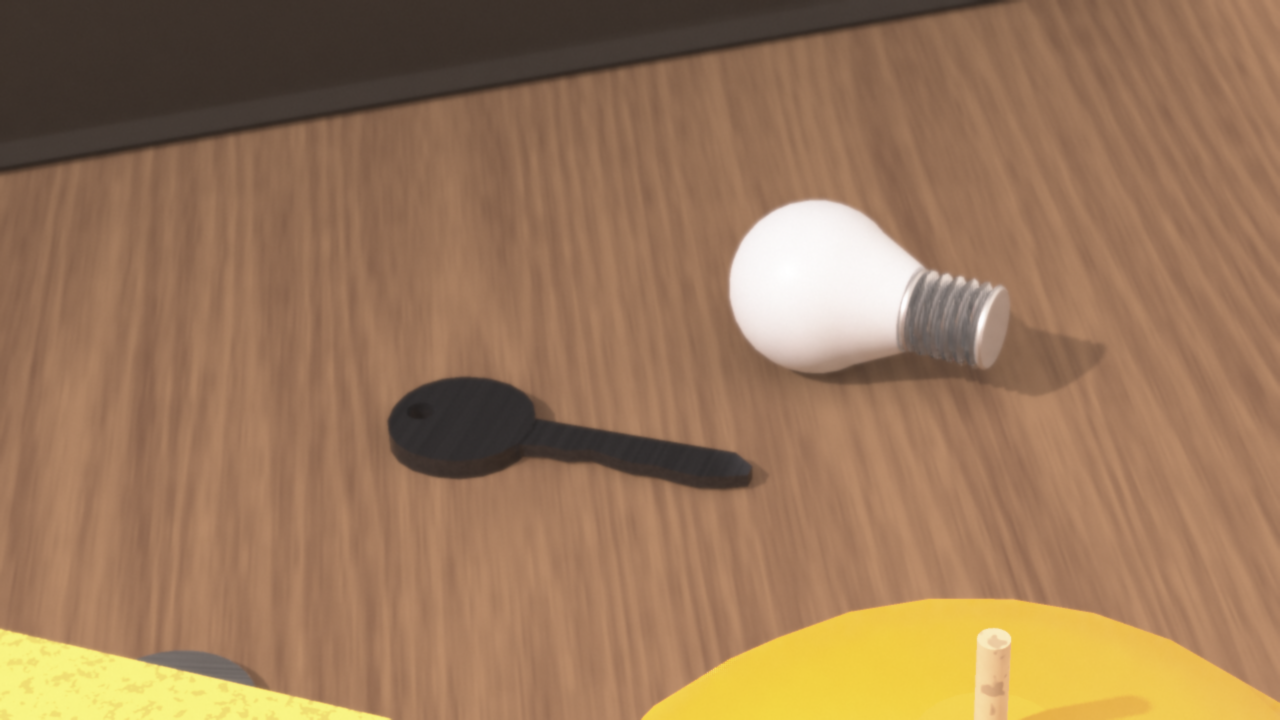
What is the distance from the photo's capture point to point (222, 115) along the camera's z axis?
1.484 ft

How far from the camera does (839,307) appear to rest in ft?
1.240

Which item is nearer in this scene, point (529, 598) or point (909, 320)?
point (529, 598)

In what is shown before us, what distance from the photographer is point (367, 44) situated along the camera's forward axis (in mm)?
450

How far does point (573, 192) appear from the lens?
0.437 metres

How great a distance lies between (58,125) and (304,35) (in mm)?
41

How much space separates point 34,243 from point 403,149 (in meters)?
0.060

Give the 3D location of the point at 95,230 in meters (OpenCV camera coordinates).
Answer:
(-0.084, -0.020, 0.432)

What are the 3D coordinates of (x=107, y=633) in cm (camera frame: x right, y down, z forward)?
(-6.6, 3.4, 35.0)

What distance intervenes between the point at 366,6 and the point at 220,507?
0.105 metres

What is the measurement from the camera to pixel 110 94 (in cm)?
44.2

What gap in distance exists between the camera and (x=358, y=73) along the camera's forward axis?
454mm

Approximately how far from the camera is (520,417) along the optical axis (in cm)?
38.1

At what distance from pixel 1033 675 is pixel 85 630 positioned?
0.539ft

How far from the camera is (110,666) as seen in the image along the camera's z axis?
304 mm

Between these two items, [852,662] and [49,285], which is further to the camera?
[49,285]

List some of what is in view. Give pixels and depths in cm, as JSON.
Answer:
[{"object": "bulb", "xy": [854, 295], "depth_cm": 37.8}]

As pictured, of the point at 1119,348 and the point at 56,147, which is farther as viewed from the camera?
the point at 56,147
